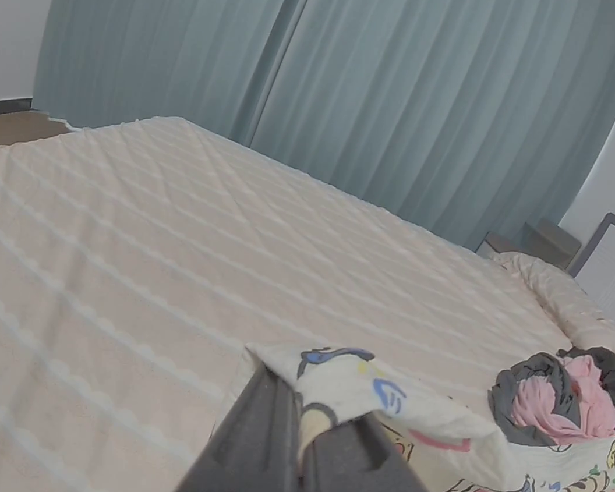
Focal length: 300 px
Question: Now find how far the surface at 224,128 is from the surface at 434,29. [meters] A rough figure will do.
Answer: 1.09 meters

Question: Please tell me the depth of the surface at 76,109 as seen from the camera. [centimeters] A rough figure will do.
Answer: 141 centimeters or so.

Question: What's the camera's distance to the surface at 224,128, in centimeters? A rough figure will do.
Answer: Around 136 centimeters.

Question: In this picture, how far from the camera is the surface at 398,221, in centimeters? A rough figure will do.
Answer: Close to 110 centimeters.

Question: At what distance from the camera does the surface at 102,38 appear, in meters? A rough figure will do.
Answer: It's about 1.21 meters away.

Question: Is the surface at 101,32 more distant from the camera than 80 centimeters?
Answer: Yes

